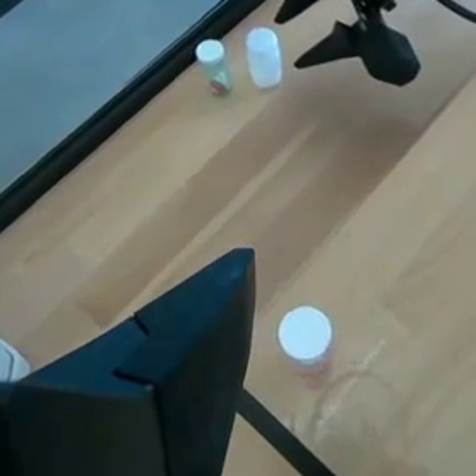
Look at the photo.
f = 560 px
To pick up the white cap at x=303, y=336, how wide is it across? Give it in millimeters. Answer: 25 mm.
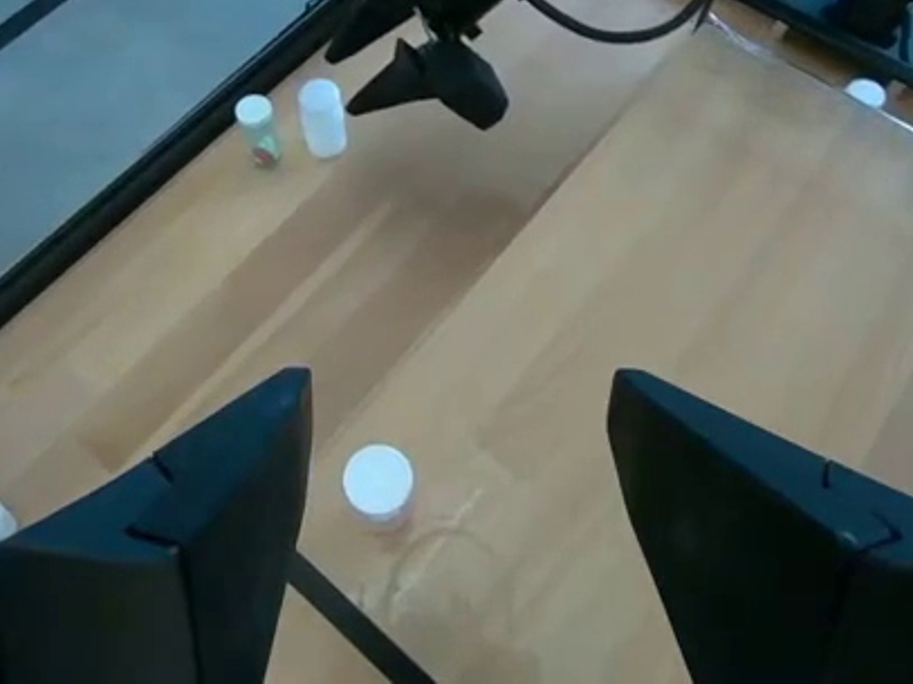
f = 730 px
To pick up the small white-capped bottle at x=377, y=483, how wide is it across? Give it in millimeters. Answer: 27 mm.
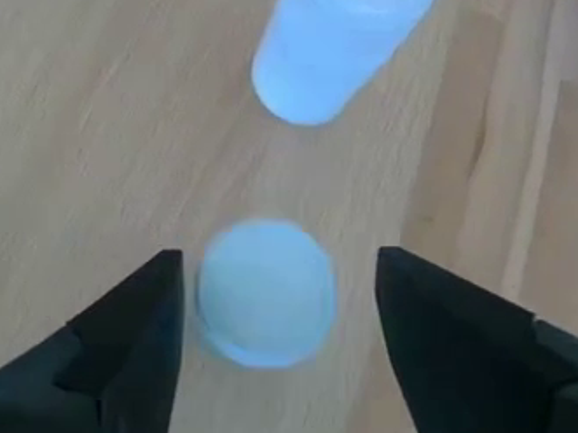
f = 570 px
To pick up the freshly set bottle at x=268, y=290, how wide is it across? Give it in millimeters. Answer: 26 mm.
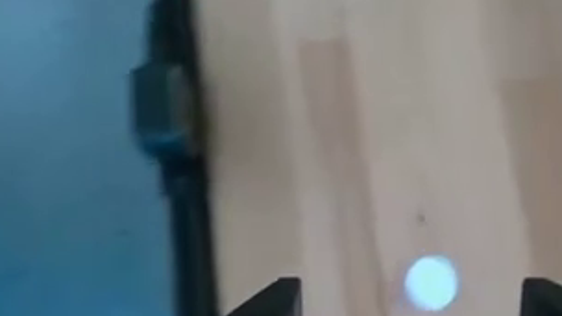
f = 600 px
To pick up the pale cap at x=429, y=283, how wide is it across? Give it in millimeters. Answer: 28 mm.
